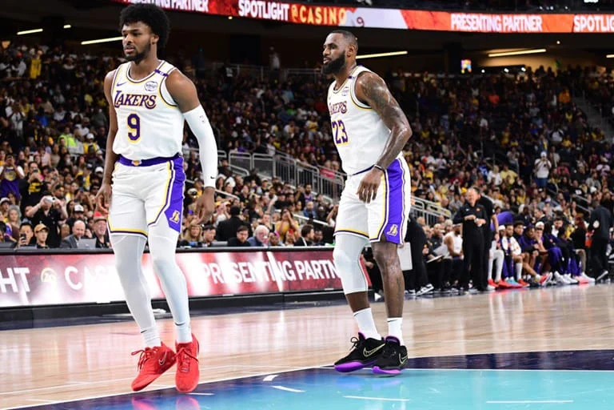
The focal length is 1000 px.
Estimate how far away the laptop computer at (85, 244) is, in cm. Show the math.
Edge pixels: (77, 243), (95, 244)
Real span ~ 25.7 cm
Span in the image = sqrt((95 - 77)**2 + (244 - 243)**2) = 18 px
Depth = focal length * real span / span in the image = 1000 * 25.7 / 18 = 1427.8 cm
